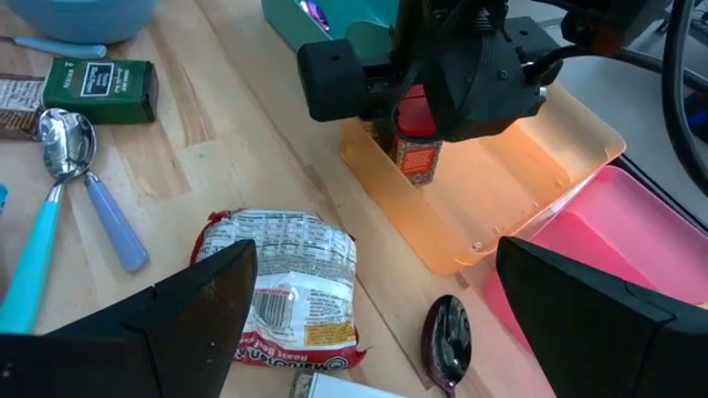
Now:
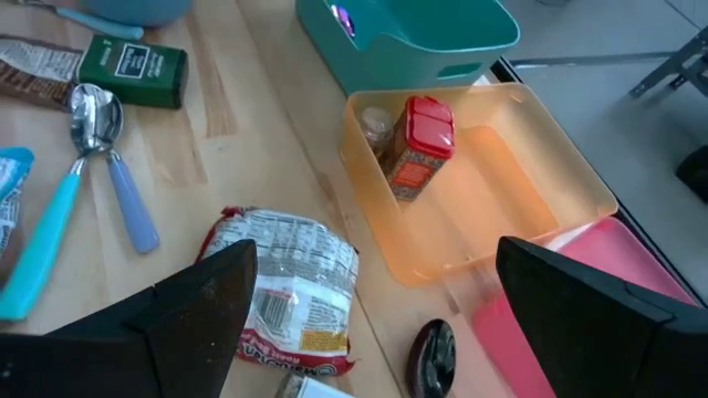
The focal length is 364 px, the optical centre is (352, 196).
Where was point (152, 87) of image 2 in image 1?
[121, 103]
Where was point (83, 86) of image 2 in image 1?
[49, 112]
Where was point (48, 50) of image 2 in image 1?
[11, 81]
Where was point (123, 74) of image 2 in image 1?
[89, 94]
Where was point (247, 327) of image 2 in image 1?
[248, 330]
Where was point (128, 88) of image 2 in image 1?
[97, 108]
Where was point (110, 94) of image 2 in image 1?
[78, 116]
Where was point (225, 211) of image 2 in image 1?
[211, 217]
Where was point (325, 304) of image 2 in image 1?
[326, 296]
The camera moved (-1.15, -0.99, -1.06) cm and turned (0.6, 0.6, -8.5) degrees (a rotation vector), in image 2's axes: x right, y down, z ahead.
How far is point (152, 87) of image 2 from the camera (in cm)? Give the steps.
Match in image 1: (121, 103)
Lens distortion: small
Corrected for the turn = (121, 103) rotated by (-0.6, -0.6, 8.5) degrees = (132, 73)
Disparity in x = 132 − 152 = -20 px
Pixels from centre = 132 − 352 = -220 px
Depth = (focal length × move right − pixels from centre × move ahead) ÷ disparity = (364 × (-1.15) − (-220) × (-1.06)) ÷ (-20) = (-418.6 − 233.2) ÷ (-20) = -651.8 ÷ (-20) = 32.6 cm
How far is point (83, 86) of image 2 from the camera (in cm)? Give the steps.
Match in image 1: (49, 112)
Lens distortion: small
Corrected for the turn = (49, 112) rotated by (-0.6, -0.6, 8.5) degrees = (59, 71)
Disparity in x = 59 − 83 = -24 px
Pixels from centre = 59 − 352 = -293 px
Depth = (focal length × move right − pixels from centre × move ahead) ÷ disparity = (364 × (-1.15) − (-293) × (-1.06)) ÷ (-24) = (-418.6 − 310.58) ÷ (-24) = -729.18 ÷ (-24) = 30.4 cm
